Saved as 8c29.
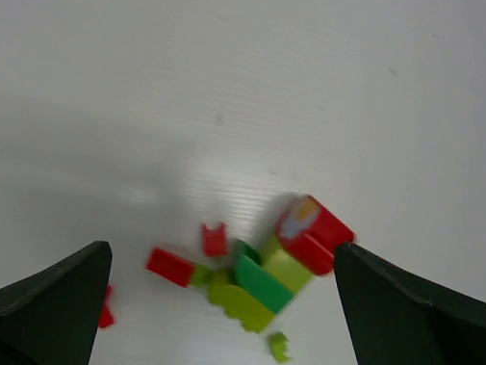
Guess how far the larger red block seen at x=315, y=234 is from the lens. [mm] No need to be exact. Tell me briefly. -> 244mm or so.
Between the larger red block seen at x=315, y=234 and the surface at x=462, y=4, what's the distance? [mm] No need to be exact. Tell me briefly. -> Straight line: 241mm.
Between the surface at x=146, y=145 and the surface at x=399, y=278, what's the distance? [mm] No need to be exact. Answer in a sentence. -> It's about 212mm.
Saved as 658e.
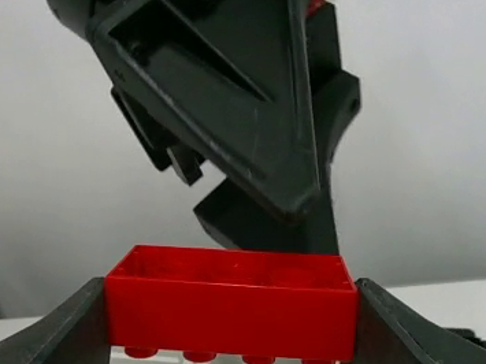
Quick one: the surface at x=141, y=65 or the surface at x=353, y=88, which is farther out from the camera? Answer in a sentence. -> The surface at x=353, y=88 is more distant.
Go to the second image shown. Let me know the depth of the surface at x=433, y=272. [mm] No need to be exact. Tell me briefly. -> Approximately 620mm.
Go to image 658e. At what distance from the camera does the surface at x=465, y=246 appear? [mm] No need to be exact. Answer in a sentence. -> The camera is 605mm from the surface at x=465, y=246.
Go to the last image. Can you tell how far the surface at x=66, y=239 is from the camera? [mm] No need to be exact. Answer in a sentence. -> The camera is 596mm from the surface at x=66, y=239.
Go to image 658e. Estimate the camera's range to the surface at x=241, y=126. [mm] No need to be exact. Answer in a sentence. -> It's about 148mm away.
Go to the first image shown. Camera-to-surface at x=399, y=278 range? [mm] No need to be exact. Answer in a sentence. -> The depth is 102mm.
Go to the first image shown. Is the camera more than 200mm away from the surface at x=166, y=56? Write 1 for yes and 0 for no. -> 1
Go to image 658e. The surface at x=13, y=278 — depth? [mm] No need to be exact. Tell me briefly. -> Roughly 622mm from the viewpoint.
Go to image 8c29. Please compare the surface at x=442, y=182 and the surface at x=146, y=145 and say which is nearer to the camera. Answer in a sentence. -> The surface at x=146, y=145 is closer to the camera.
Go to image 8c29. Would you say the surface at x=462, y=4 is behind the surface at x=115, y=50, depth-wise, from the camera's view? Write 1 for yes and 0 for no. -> 1
